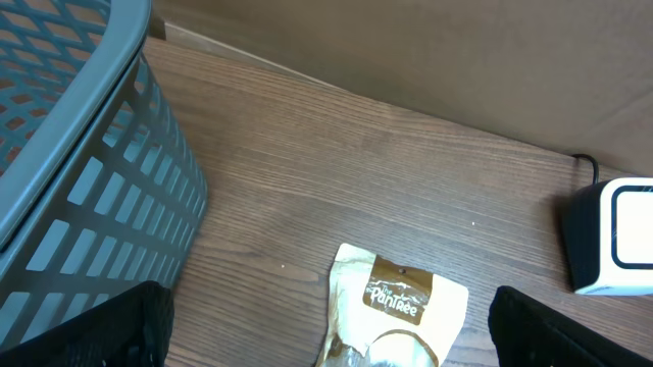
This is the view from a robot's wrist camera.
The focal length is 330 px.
need the TCP aimed at the brown snack bag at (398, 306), camera frame up or down?
A. up
B. down
-> B. down
Along the approach vector, what's the offset from the TCP to the brown snack bag?
A. 9.3 cm
B. 39.6 cm
C. 19.2 cm
-> C. 19.2 cm
L/R offset to the brown snack bag from the tips?
A. left by 7.6 cm
B. right by 7.6 cm
-> B. right by 7.6 cm
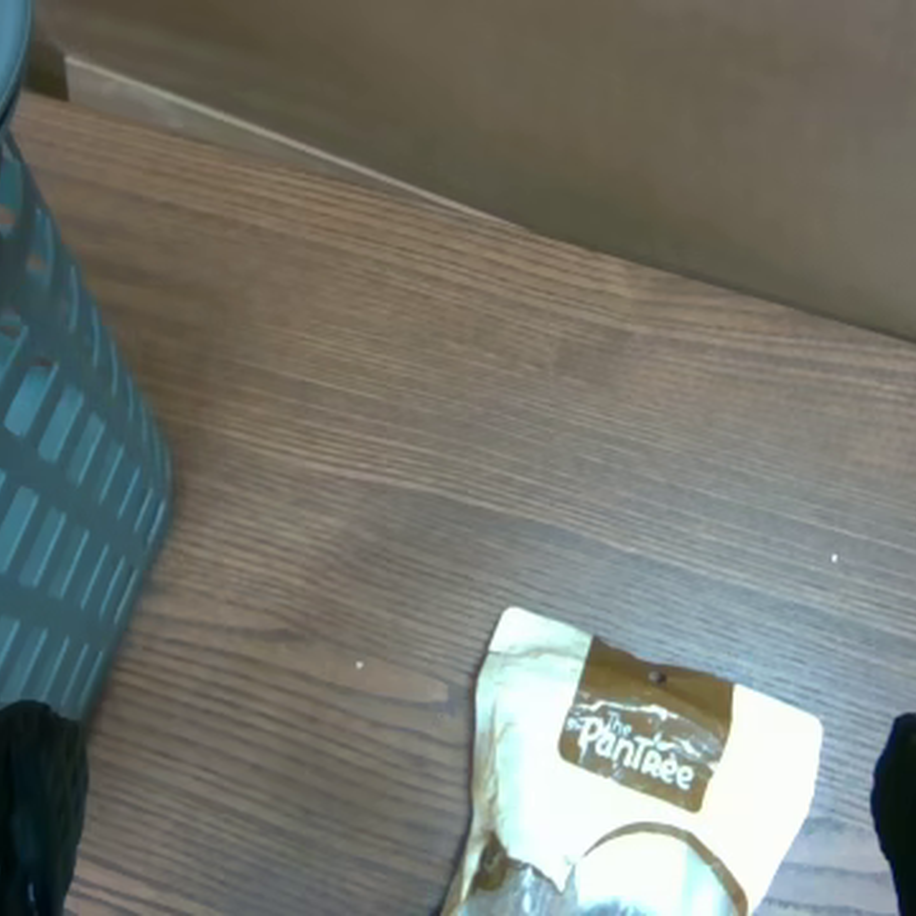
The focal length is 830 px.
need the TCP aimed at the brown snack bag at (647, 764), camera frame up or down?
A. down
B. up
-> A. down
Along the approach vector, what's the offset from the TCP to the brown snack bag?
A. 19.2 cm
B. 8.9 cm
C. 1.9 cm
D. 4.1 cm
-> A. 19.2 cm
L/R offset to the brown snack bag from the tips?
A. right by 7.6 cm
B. left by 7.6 cm
-> A. right by 7.6 cm
